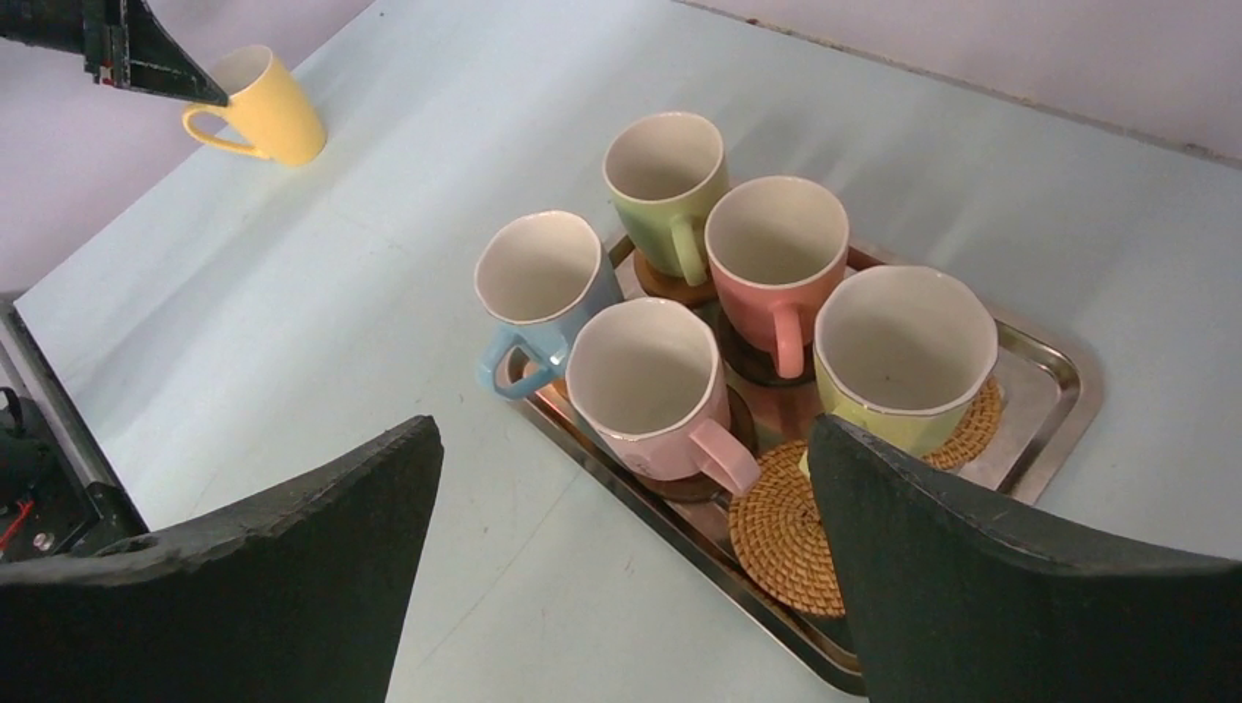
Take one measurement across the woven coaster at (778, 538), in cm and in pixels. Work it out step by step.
True size ≈ 9.2 cm
Edge pixels: (760, 460), (795, 608)
Size in pixels = √((795 - 760)² + (608 - 460)²) = 152 px
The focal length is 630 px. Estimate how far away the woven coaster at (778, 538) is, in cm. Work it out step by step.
Distance = focal length · true size / size in pixels = 630 · 9.2 / 152 = 38.1 cm
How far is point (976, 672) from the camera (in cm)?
7.9
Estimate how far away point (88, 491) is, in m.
0.533
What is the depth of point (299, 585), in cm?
8.5
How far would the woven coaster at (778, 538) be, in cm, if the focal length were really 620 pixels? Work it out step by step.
Distance = focal length · true size / size in pixels = 620 · 9.2 / 152 = 37.5 cm
